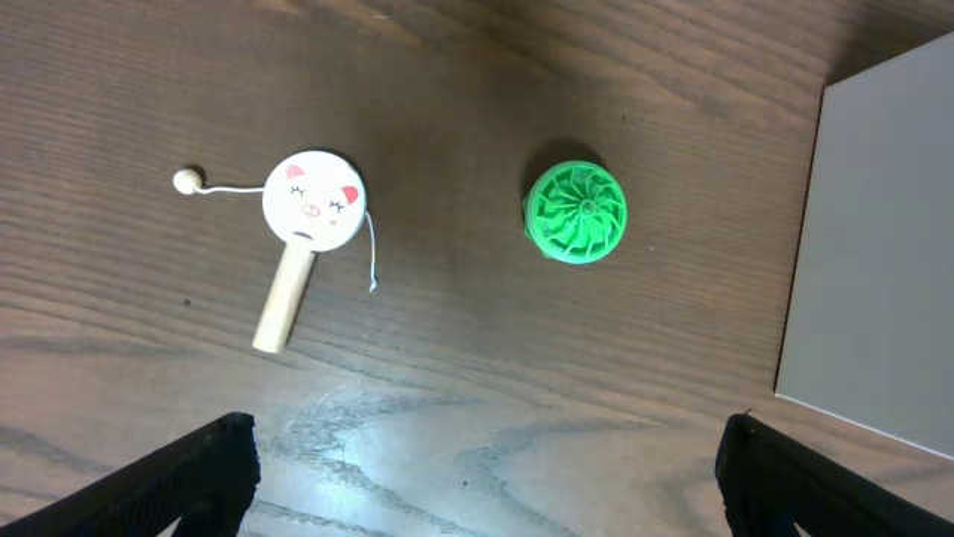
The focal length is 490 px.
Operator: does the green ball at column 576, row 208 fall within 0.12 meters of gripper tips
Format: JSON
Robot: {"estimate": false}
